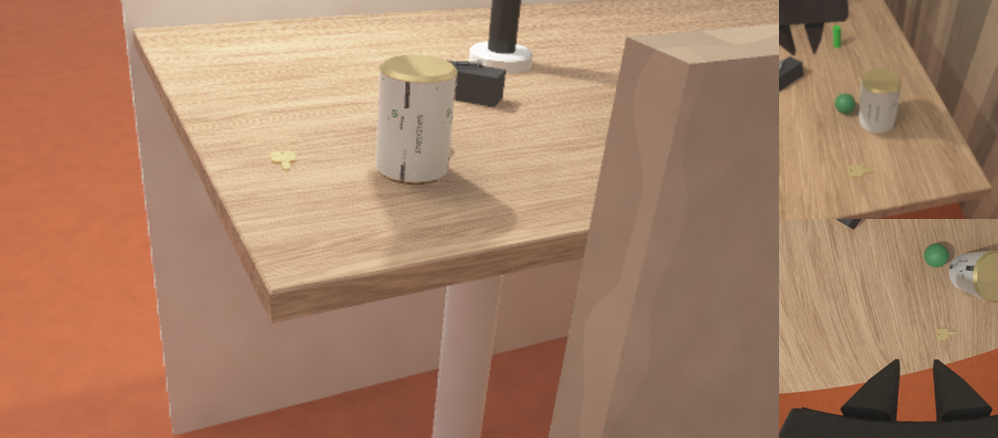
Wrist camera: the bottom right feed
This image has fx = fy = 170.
Query: How far apart are the ball at <936, 255> and the can at <983, 275> in real space, point to point? No need to be exact. Answer in a sentence.
Result: From the ball at <936, 255> to the can at <983, 275> it is 87 millimetres.
Query: Please tell me the depth of the can at <983, 275> as seen from the camera. No need to be exact. Answer in a sentence.
Result: In camera coordinates, the can at <983, 275> has a depth of 184 millimetres.
Query: Compute the depth of the ball at <936, 255> in camera coordinates. No need to be exact. Answer in a sentence.
Result: From the look of it, the ball at <936, 255> is 240 millimetres from the camera.
Query: how far away is the spot at <921, 381> from the camera in this shot
No need to be exact. Answer in a sentence.
Result: In camera coordinates, the spot at <921, 381> has a depth of 1398 millimetres.
